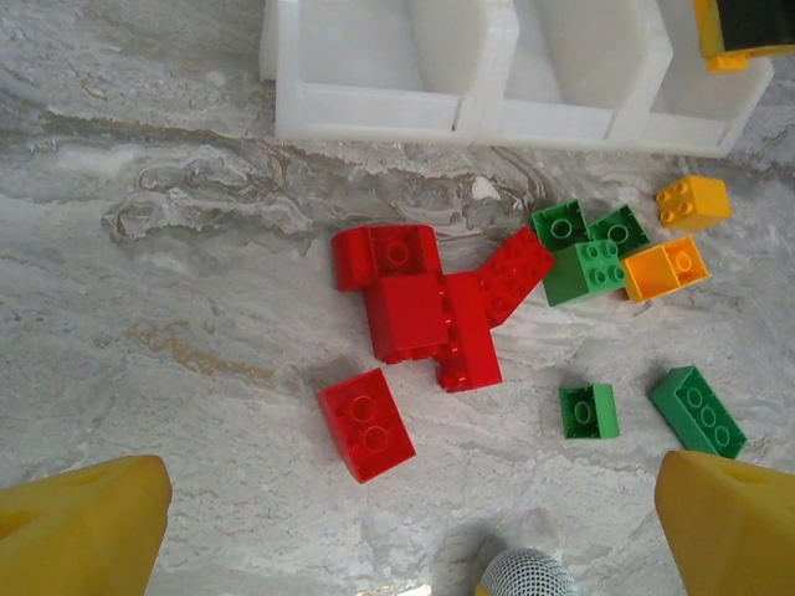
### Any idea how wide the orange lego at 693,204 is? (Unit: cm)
~5.2 centimetres.

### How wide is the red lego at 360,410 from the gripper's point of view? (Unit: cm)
~3.4 centimetres.

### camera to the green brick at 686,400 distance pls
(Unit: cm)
~32.0 centimetres.

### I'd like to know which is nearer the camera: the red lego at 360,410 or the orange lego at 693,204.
The red lego.

